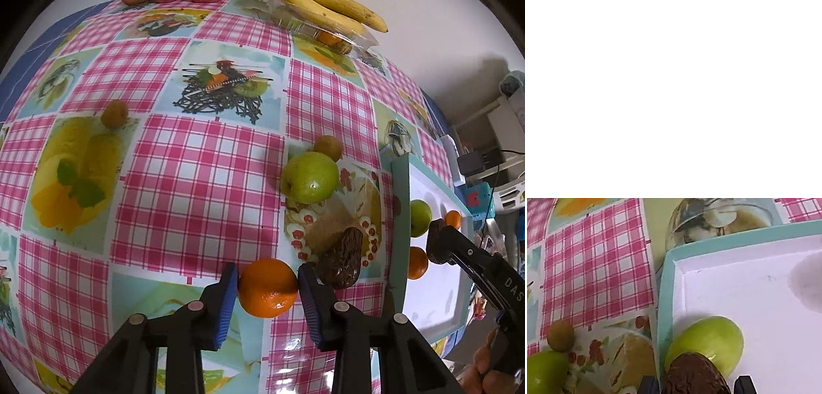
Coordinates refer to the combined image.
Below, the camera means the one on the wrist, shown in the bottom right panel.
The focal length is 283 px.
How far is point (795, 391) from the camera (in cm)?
16.1
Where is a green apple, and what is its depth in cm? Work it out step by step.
Location: (711, 343)
Edge pixels: (671, 340), (742, 350)
Apparent size = sqrt((742 - 671)**2 + (350 - 340)**2) = 72 px
Physical size ~ 4.0 cm
Distance from the camera = focal length * physical size / apparent size = 283 * 4.0 / 72 = 15.7 cm
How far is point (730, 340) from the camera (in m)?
0.154
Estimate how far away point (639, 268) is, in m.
0.232
